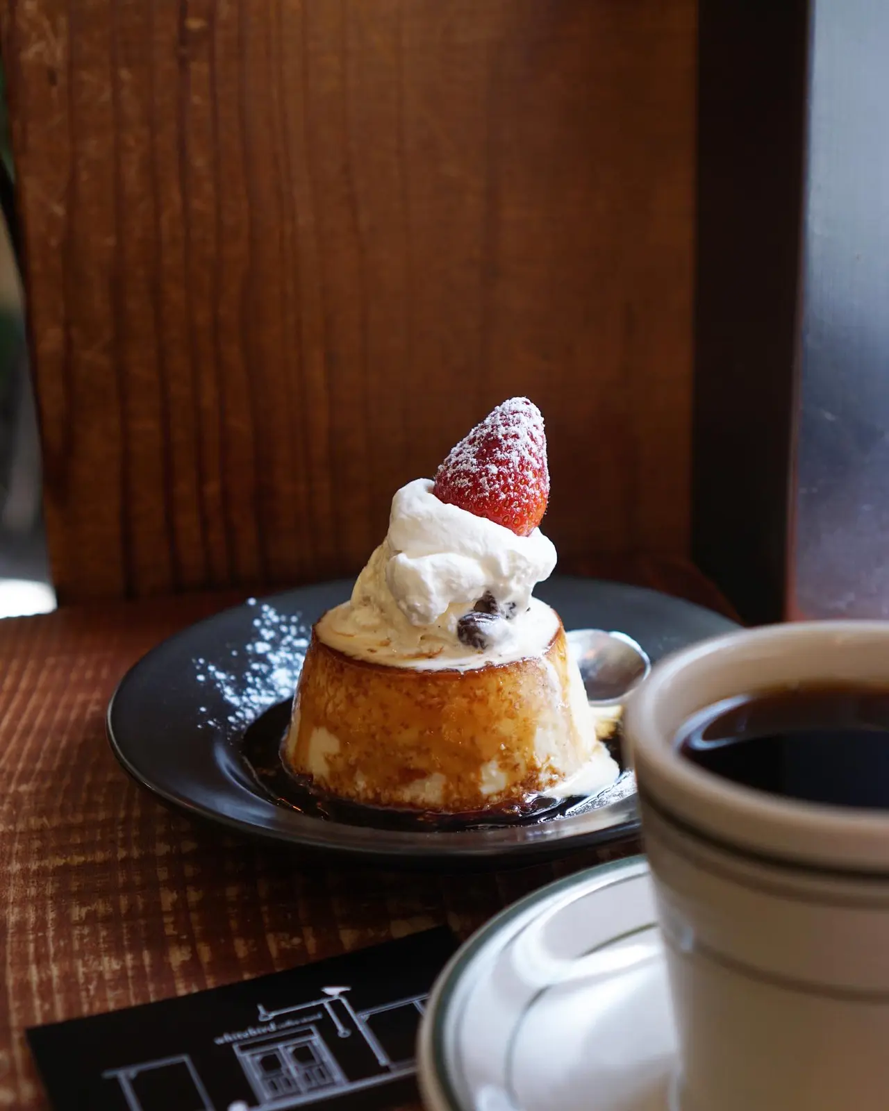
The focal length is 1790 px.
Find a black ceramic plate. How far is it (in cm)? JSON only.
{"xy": [250, 700], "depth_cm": 47.1}
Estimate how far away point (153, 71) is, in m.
0.535
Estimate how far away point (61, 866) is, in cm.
40.0
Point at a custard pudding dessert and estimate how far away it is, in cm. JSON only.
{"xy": [453, 648], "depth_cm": 44.0}
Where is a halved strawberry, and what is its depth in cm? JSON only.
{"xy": [500, 468], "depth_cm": 44.1}
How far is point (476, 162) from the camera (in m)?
0.555
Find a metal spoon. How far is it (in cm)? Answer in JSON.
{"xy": [608, 664], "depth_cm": 49.0}
